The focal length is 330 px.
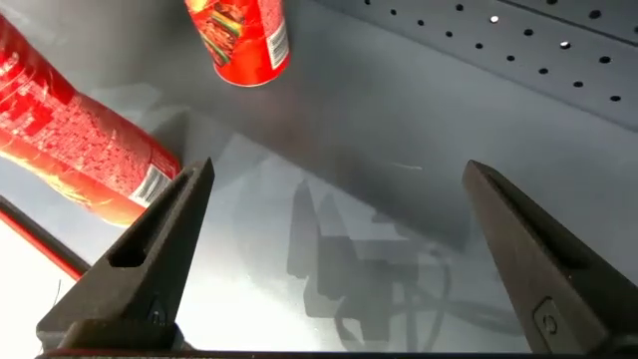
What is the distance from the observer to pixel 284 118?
0.274 m

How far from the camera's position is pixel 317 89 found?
0.934ft

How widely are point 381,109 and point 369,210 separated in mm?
90

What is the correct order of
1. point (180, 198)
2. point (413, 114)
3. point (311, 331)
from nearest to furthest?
point (180, 198), point (311, 331), point (413, 114)

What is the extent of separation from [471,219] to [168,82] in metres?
0.280

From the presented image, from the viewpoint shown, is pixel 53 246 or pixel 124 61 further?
pixel 124 61

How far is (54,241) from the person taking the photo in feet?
0.784

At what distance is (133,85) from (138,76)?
1.1cm

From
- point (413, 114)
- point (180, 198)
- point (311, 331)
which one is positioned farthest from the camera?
point (413, 114)

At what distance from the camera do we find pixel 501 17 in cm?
21.8

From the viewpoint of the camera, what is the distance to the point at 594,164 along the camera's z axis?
0.813 ft

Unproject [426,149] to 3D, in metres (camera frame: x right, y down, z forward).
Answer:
(0.085, -0.023, 0.257)

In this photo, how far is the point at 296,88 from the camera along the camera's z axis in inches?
11.27

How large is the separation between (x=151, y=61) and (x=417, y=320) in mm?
318

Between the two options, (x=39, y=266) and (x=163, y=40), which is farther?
(x=163, y=40)

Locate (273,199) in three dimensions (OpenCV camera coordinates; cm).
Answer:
(-3.4, 1.7, 24.5)

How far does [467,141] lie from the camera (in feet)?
0.849

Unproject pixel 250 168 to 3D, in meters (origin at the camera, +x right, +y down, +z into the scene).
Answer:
(-0.054, -0.008, 0.257)

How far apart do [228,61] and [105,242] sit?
0.165 meters

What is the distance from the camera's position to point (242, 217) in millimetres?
241

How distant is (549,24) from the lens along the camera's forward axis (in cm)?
20.5

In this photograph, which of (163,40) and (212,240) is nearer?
(212,240)

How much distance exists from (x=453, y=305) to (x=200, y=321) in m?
0.166
